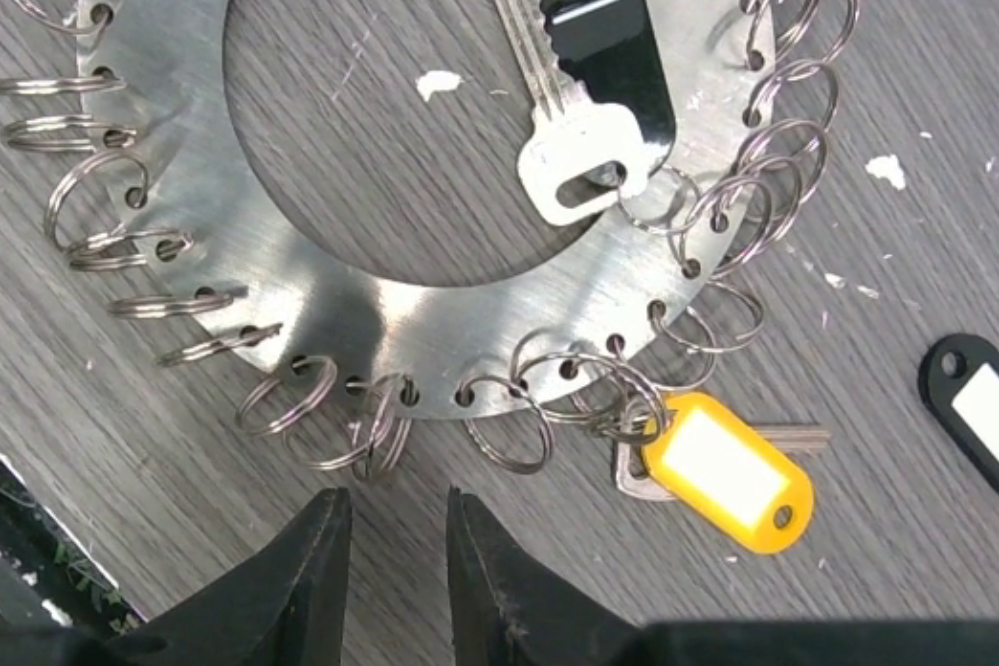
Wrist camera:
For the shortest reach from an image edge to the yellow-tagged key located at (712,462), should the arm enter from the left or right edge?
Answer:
right
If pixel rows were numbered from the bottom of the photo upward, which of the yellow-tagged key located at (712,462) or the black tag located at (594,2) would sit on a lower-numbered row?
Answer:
the yellow-tagged key
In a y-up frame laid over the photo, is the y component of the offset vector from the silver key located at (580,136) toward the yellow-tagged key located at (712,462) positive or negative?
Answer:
negative
